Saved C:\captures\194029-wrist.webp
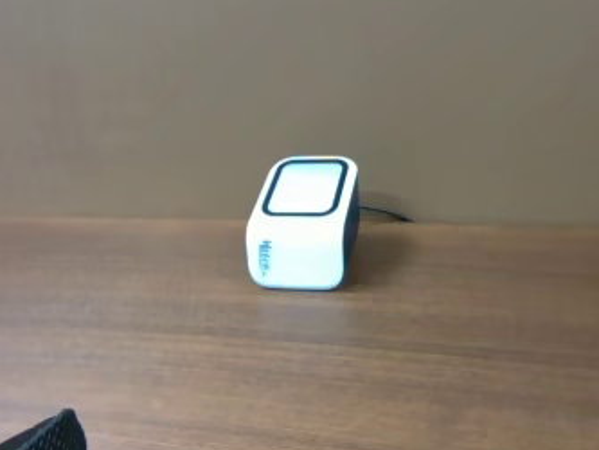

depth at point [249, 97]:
64.3 cm
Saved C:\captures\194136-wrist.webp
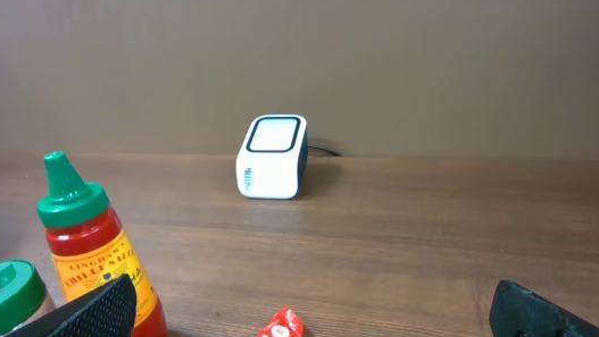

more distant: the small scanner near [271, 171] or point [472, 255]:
the small scanner near [271, 171]
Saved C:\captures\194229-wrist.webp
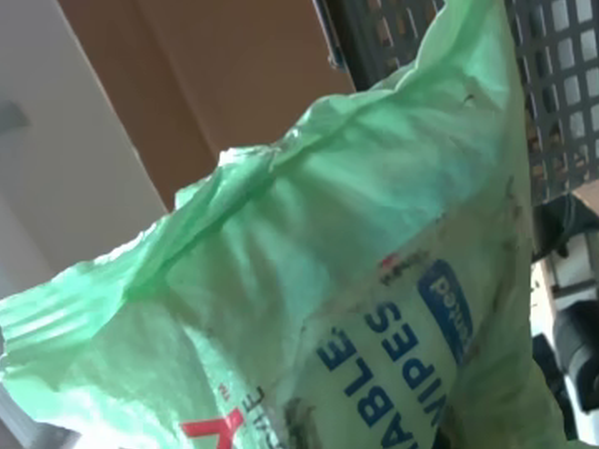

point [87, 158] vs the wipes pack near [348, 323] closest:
the wipes pack near [348, 323]
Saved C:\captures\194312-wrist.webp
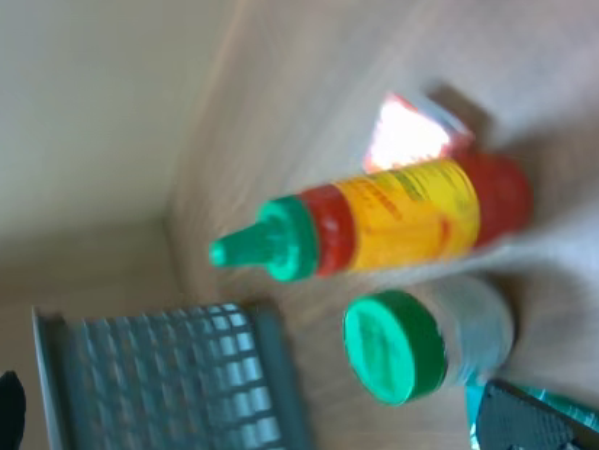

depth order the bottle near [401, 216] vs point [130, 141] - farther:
point [130, 141]
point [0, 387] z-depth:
8.1 cm
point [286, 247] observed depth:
21.5 cm
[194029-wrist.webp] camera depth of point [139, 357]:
46.6 cm
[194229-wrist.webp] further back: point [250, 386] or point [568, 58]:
point [568, 58]
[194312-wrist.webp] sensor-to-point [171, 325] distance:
53.8 cm
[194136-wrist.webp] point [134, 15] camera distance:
62.7 cm
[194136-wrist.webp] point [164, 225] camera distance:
49.5 cm
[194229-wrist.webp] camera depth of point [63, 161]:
281.2 cm
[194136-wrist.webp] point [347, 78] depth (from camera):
58.9 cm
